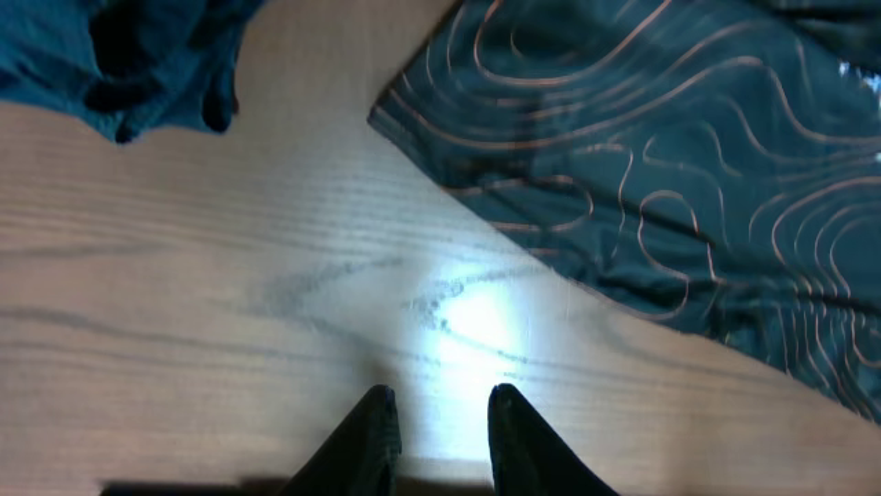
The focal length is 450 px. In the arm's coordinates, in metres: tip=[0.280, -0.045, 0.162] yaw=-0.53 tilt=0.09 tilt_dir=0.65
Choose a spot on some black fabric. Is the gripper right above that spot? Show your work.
Black fabric: at (650, 130)
Spot straight below the gripper: (431, 197)
Gap right in the image ≈ 0.120 m
Gap up in the image ≈ 0.039 m
Image right, in the arm's axes = (cos(yaw), sin(yaw)) = (cos(-0.53), sin(-0.53)) = (0.863, -0.506)
Image up, in the arm's axes = (-sin(yaw), cos(yaw)) = (0.506, 0.863)
Move = gap right × image right + gap up × image up = 0.120 × (0.863, -0.506) + 0.039 × (0.506, 0.863) = (0.123, -0.027) m
Target = tip + move = (0.280, -0.045) + (0.123, -0.027) = (0.403, -0.072) m
Length of the move = √(0.123² + (-0.027)²) = 0.126 m
Lined up (within 0.02 m)? 0.126 ≥ 0.02, so no
